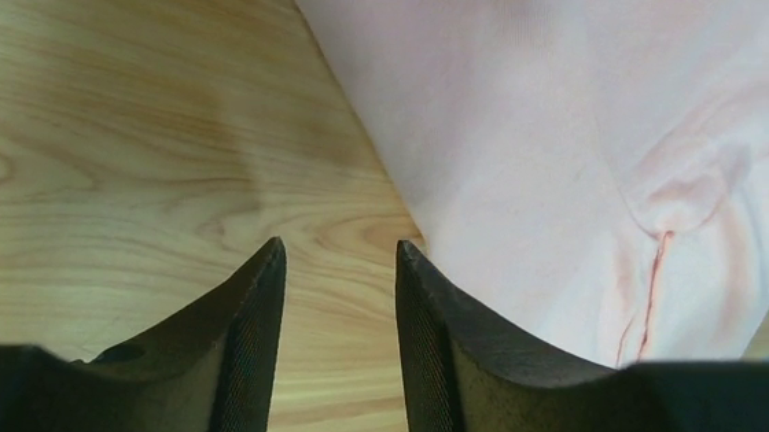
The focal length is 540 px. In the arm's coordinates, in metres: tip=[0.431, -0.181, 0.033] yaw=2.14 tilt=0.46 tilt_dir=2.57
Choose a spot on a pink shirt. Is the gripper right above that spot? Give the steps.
Pink shirt: at (540, 55)
Where the gripper would land: (311, 209)
Error right in the image ≈ 0.067 m
Error up in the image ≈ 0.042 m
Image right, in the arm's axes = (cos(yaw), sin(yaw)) = (cos(2.14), sin(2.14)) = (-0.539, 0.842)
Image up, in the arm's axes = (-sin(yaw), cos(yaw)) = (-0.842, -0.539)
Move = error right * image right + error up * image up = 0.067 * (-0.539, 0.842) + 0.042 * (-0.842, -0.539) = (-0.071, 0.034) m
Goal = tip + move = (0.431, -0.181) + (-0.071, 0.034) = (0.360, -0.147) m
Length of the move = sqrt((-0.071)^2 + 0.034^2) = 0.079 m
Lined up (within 0.02 m)? 0.079 >= 0.02, so no
